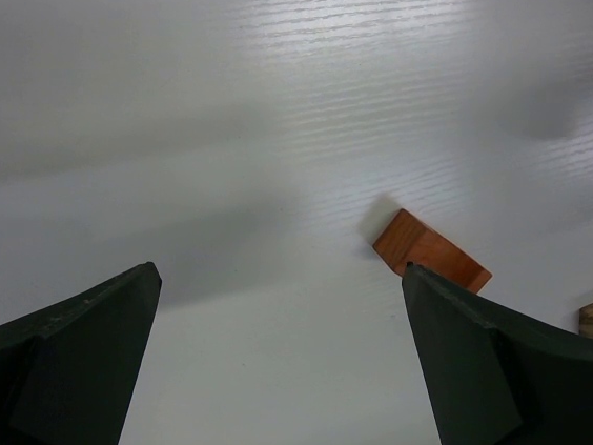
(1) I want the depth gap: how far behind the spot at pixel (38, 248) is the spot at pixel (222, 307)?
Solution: The spot at pixel (222, 307) is farther by 0.038 metres.
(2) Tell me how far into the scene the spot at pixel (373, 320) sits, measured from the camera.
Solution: It's about 0.269 metres away.
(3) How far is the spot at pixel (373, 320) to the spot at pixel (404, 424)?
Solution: About 0.112 metres.
